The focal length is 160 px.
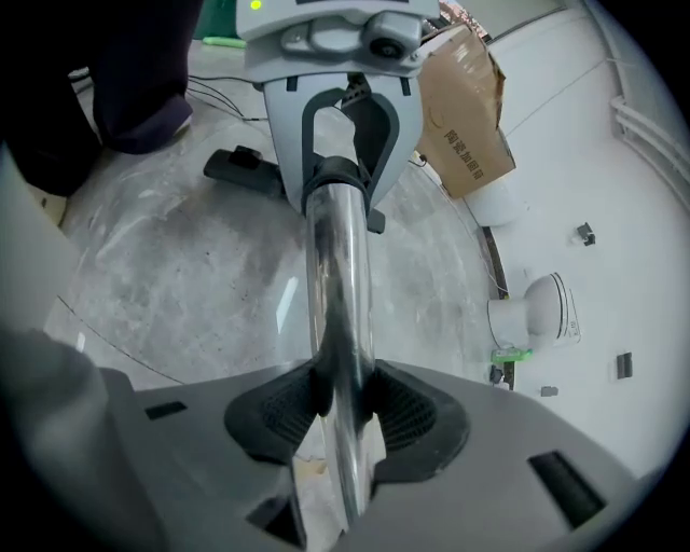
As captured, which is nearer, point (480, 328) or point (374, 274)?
point (374, 274)

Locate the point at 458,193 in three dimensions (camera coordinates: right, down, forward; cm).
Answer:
(71.4, -54.3, 86.4)

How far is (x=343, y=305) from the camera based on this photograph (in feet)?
0.265

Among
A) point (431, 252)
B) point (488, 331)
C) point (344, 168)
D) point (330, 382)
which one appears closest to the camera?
point (330, 382)

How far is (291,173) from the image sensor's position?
9.8 cm

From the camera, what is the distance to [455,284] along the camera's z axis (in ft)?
1.716

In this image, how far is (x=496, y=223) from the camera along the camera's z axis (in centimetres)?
131.8

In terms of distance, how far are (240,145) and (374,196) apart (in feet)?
0.888

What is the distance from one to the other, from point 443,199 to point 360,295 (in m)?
0.952

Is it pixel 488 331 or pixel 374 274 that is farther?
pixel 488 331

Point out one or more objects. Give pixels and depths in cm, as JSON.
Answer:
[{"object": "tube", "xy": [343, 405], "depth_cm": 7.2}, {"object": "wand", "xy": [339, 314], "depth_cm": 8.0}]

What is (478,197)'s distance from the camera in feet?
4.045

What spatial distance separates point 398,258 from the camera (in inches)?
13.70

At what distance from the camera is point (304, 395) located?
0.076m

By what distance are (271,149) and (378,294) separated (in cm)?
33.2

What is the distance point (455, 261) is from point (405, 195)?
0.335 m

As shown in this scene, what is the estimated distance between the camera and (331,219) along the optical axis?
0.301 ft

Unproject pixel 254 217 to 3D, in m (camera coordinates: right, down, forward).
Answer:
(-0.125, -0.081, 0.194)
